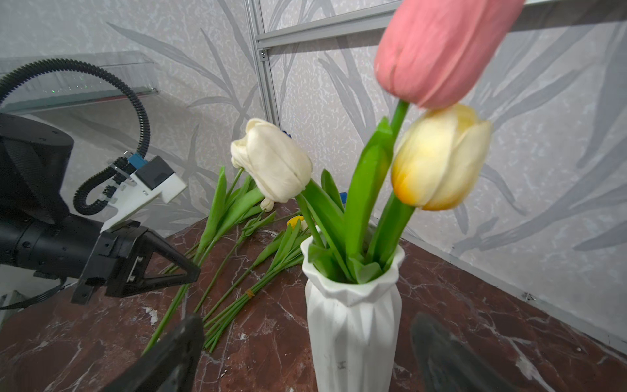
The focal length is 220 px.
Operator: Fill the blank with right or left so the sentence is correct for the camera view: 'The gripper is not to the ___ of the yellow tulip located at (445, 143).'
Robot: right
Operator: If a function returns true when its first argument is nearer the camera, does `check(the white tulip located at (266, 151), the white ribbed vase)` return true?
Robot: yes
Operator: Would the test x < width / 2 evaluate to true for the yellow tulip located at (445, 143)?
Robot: no
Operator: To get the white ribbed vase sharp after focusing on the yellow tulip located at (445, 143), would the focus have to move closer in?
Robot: no
